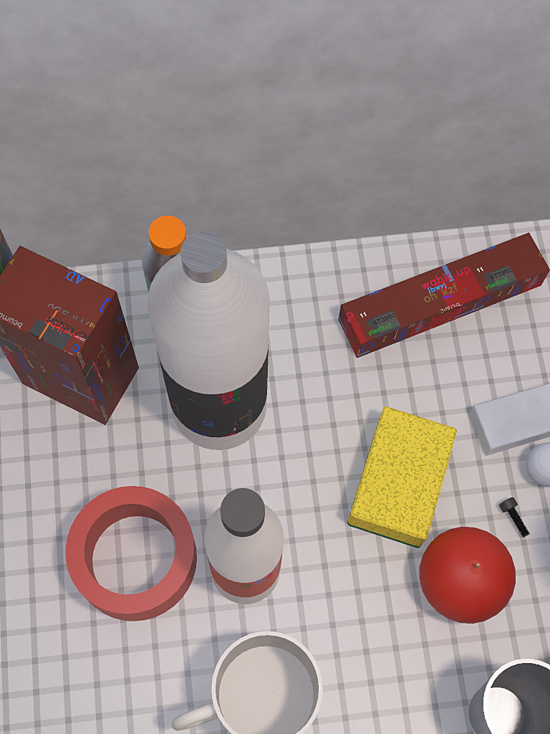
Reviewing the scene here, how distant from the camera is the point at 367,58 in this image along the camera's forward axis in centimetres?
108.7

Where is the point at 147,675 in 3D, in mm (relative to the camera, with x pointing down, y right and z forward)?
(260, -107, 897)

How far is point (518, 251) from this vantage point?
1002 mm

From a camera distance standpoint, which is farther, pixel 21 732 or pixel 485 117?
pixel 485 117

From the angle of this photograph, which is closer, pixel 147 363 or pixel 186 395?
pixel 186 395

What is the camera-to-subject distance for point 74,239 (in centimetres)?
136.9

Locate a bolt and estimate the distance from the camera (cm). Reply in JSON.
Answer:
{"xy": [514, 515], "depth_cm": 94.0}

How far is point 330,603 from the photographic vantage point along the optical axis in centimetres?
92.0

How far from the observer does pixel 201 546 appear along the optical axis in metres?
0.936

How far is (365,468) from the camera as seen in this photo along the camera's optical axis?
3.025 ft

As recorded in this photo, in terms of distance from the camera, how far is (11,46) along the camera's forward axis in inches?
39.53

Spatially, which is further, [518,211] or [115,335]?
[518,211]

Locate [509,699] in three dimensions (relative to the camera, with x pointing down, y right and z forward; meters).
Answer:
(0.279, 0.197, 0.891)

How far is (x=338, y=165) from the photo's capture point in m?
1.276

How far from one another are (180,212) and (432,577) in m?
0.643

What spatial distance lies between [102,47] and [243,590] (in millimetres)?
534

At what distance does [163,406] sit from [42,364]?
0.459ft

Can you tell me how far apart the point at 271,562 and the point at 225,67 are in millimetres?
531
